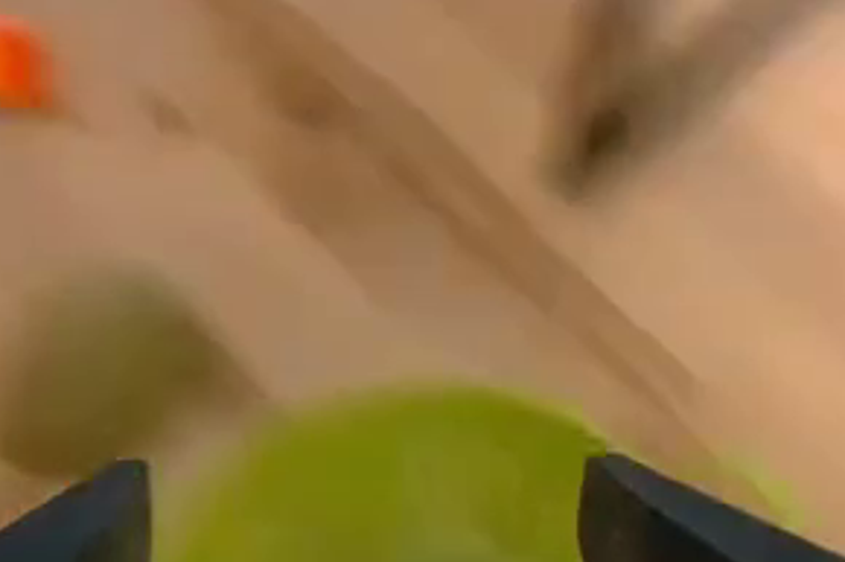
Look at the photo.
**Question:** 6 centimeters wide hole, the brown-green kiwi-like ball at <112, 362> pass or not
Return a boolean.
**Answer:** false

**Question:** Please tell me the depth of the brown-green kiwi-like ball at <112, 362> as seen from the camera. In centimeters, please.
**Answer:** 32.0 centimeters

